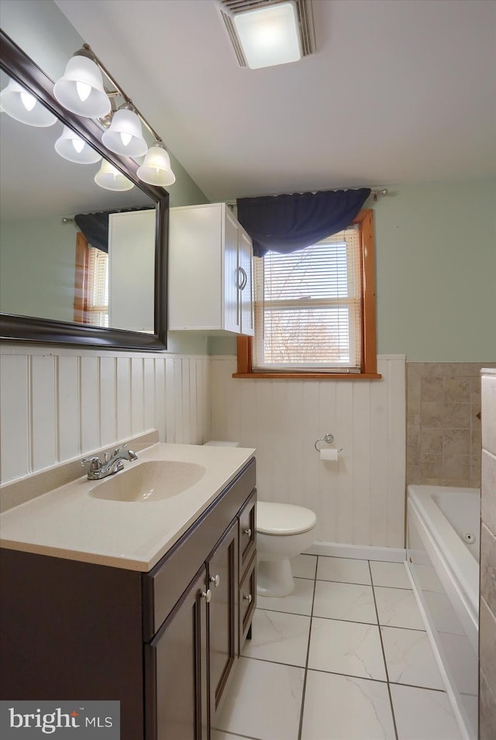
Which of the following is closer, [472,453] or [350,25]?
[350,25]

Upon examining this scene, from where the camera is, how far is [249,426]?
8.36 feet

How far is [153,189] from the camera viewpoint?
5.57 feet

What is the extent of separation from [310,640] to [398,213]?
98.1 inches

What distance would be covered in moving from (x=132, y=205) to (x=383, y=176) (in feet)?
5.17

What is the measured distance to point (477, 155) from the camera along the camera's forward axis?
2.00 metres

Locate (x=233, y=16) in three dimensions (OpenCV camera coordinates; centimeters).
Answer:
(-5, -114, 116)

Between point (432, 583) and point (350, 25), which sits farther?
point (432, 583)

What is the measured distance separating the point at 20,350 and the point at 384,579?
7.49ft

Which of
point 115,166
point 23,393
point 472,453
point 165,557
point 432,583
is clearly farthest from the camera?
point 472,453

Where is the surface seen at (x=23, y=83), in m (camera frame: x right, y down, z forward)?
(-0.63, -0.81, 1.01)

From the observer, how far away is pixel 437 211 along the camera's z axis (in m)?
2.30

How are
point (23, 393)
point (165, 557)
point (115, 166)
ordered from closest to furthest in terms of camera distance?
point (165, 557) < point (23, 393) < point (115, 166)

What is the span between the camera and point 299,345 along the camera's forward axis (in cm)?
252

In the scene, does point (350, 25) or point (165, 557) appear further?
point (350, 25)

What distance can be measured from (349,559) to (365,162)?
8.14 feet

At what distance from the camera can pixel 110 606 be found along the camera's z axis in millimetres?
768

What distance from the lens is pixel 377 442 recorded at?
2369 mm

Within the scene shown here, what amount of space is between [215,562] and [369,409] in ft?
5.15

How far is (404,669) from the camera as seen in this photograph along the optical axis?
153 cm

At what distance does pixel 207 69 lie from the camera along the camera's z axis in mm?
1409

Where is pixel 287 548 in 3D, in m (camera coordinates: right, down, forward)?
(0.21, 0.94, 1.89)

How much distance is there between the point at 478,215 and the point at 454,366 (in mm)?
965
